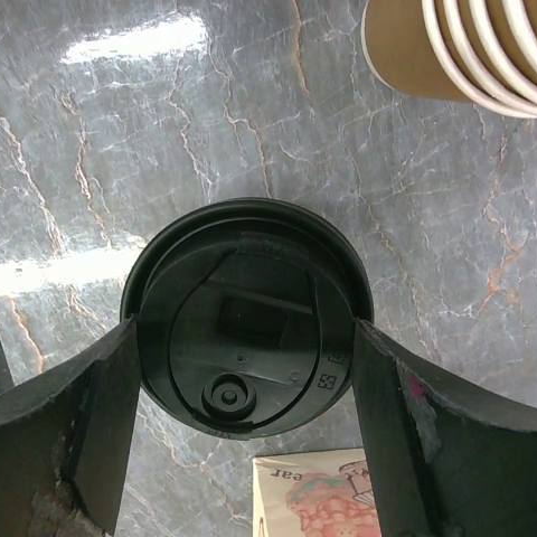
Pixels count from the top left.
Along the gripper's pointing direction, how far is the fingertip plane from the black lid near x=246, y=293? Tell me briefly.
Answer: About 0.6 cm, forward only.
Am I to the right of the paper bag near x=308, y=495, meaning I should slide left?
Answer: no
